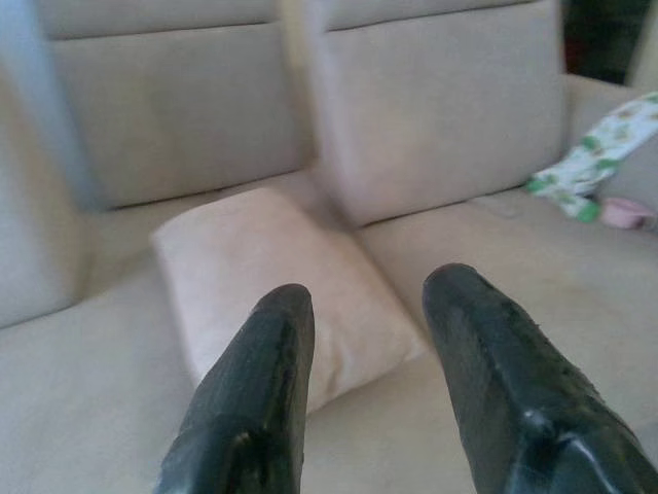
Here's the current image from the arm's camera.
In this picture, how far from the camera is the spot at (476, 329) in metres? 0.072
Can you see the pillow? Yes
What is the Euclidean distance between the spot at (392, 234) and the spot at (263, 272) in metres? 0.412
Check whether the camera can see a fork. No
